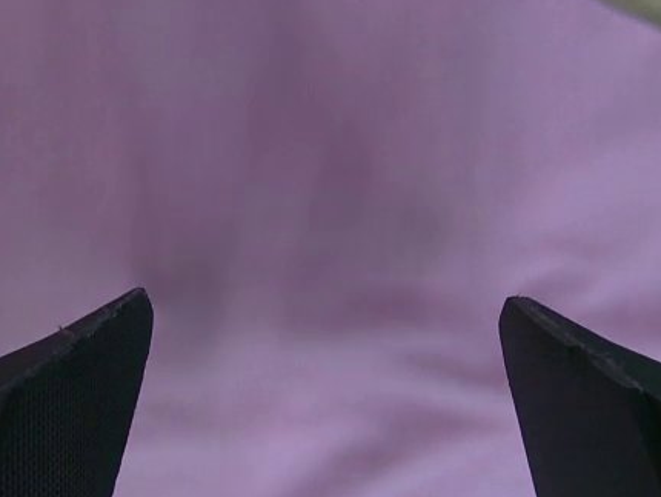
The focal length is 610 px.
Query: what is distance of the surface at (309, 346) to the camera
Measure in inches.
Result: Roughly 7.1 in
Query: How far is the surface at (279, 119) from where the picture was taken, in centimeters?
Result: Roughly 16.1 cm
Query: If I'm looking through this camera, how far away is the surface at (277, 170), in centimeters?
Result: Roughly 16.5 cm
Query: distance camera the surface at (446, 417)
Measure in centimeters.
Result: Roughly 19.6 cm
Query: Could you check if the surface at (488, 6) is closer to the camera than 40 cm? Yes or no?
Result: Yes
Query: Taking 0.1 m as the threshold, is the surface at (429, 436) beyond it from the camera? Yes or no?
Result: Yes
